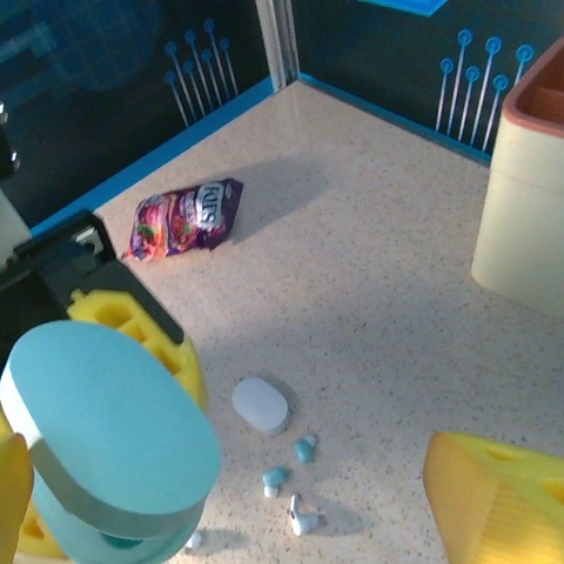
In this wrist-camera shot, is the white oval case at (x=260, y=403) to the right or the left of the lid at (x=108, y=423)?
Answer: right
If the white oval case at (x=260, y=403) stays put, does the lid at (x=108, y=423) need a nudge closer to the camera or farther from the camera to meet it?
Answer: farther
